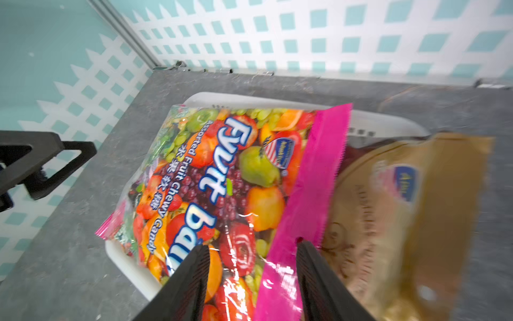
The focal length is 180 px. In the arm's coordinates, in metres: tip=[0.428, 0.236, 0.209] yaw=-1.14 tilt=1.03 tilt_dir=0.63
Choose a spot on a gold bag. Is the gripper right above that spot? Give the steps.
Gold bag: at (403, 208)
Spot straight below the gripper: (276, 262)
Gap right in the picture ≈ 0.099 m
Gap up in the picture ≈ 0.034 m
Picture right, in the arm's axes = (cos(yaw), sin(yaw)) = (cos(-1.14), sin(-1.14)) = (0.418, -0.909)
Picture up, in the arm's axes = (-sin(yaw), cos(yaw)) = (0.909, 0.418)
Move = gap right · picture right + gap up · picture up = 0.099 · (0.418, -0.909) + 0.034 · (0.909, 0.418) = (0.072, -0.076) m
New position = tip + move = (0.428, 0.236) + (0.072, -0.076) = (0.500, 0.160) m
Distance to move = √(0.072² + (-0.076)²) = 0.105 m
Lined up (within 0.02 m)? 0.105 ≥ 0.02, so no
